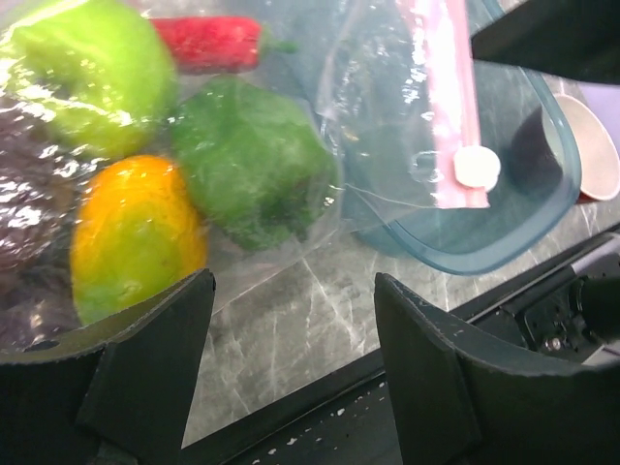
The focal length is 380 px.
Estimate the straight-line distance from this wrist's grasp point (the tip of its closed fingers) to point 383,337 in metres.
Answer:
0.040

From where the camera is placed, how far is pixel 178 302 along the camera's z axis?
0.111m

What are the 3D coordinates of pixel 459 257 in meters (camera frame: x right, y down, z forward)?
(0.096, 0.014, 0.240)

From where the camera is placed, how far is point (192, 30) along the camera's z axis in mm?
207

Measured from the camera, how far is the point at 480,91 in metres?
0.432

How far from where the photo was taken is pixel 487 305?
34.2 centimetres

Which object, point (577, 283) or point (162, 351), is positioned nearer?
point (162, 351)

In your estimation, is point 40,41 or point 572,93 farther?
point 572,93

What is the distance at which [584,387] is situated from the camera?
4.1 cm

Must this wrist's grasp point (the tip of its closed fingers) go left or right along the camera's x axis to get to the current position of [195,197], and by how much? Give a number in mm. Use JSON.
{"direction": "left", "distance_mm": 45}

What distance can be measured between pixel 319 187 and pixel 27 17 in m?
0.136

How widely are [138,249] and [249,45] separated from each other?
132 millimetres

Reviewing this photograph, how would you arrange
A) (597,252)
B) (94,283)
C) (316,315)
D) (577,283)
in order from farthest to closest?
(597,252) > (577,283) > (316,315) > (94,283)

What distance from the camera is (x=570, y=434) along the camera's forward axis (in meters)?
0.044

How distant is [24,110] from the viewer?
14.7 centimetres

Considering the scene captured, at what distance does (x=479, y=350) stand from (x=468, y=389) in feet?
0.050

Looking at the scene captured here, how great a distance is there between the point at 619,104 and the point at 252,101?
61.6 centimetres

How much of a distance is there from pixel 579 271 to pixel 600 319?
63 mm

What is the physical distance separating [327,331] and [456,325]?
184 mm

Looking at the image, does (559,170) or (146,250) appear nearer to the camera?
(146,250)

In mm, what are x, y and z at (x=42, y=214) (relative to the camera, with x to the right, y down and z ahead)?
(-105, -8, 148)

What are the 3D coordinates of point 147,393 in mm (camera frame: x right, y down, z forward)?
(-39, 38, 91)

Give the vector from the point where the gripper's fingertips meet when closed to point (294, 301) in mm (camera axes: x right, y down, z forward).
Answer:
(-4, 29, 117)

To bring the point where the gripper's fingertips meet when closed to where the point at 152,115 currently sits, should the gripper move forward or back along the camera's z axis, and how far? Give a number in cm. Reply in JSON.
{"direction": "forward", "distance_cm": 2.3}

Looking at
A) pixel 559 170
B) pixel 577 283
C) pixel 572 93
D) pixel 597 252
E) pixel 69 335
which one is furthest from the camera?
pixel 572 93

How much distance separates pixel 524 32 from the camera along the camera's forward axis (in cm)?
20.0

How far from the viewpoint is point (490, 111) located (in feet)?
1.409
